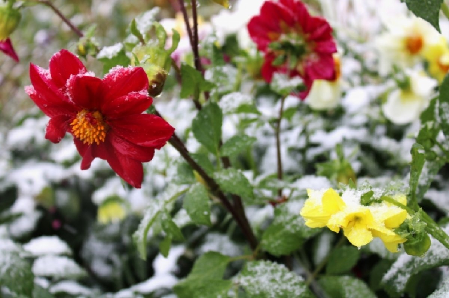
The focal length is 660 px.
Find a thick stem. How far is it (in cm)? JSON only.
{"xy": [216, 190], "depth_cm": 42.8}
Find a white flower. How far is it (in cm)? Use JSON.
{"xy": [404, 42], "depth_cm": 63.4}
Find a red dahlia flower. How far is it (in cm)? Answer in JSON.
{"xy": [100, 113], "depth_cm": 36.4}
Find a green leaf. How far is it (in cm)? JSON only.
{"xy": [155, 218], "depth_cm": 41.4}
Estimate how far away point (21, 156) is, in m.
0.750
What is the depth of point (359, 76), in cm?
75.0
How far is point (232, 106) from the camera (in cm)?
43.4
